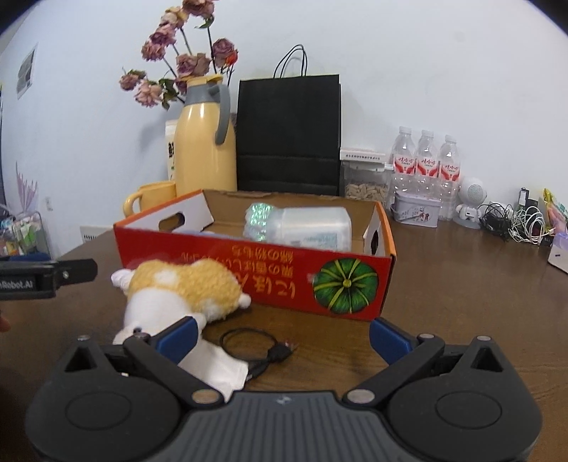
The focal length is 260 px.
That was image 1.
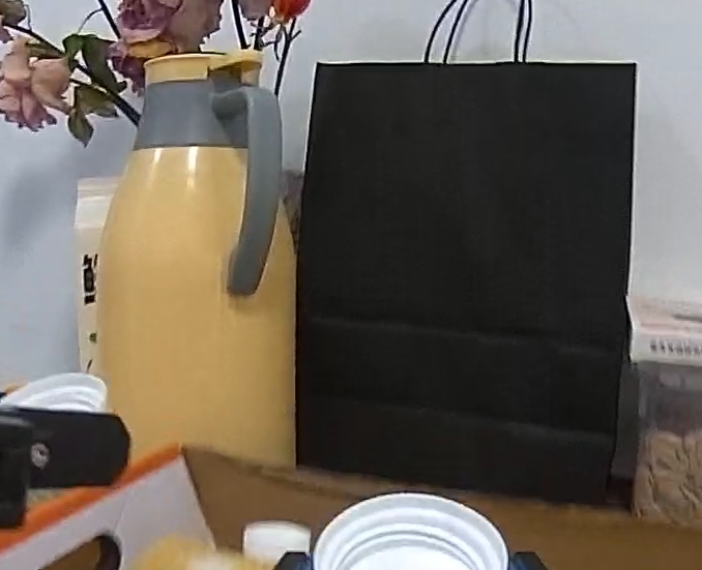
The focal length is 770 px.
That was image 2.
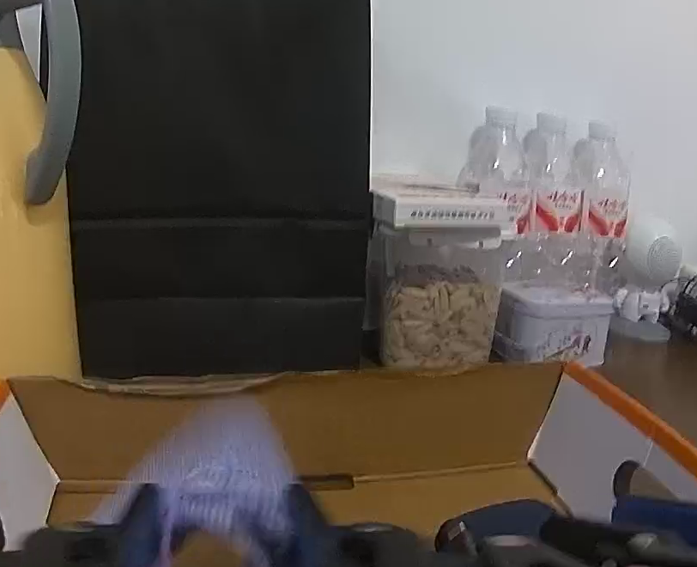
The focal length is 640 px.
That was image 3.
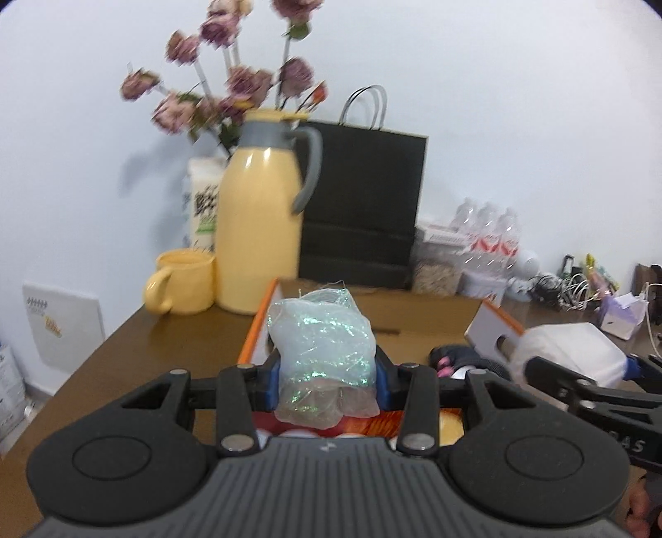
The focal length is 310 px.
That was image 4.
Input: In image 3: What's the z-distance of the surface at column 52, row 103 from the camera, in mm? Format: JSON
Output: {"value_mm": 295}
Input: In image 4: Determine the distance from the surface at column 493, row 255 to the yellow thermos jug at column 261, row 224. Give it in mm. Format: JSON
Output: {"value_mm": 557}
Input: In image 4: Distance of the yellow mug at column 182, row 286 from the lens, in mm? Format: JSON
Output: {"value_mm": 423}
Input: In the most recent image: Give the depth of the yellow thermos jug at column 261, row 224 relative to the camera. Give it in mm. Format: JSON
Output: {"value_mm": 432}
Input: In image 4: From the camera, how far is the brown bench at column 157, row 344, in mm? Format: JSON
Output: {"value_mm": 350}
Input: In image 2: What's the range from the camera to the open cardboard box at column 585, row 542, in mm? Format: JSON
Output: {"value_mm": 358}
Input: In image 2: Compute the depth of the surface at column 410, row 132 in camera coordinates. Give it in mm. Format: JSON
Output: {"value_mm": 573}
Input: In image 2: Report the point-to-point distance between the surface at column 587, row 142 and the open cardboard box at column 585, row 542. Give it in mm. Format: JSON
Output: {"value_mm": 277}
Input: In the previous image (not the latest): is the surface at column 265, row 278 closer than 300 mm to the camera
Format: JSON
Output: {"value": false}
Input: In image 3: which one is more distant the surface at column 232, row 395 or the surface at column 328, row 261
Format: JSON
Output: {"value": "surface at column 328, row 261"}
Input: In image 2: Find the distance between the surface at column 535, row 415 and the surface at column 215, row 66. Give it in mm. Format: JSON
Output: {"value_mm": 326}
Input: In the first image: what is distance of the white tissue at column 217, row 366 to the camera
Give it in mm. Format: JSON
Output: {"value_mm": 176}
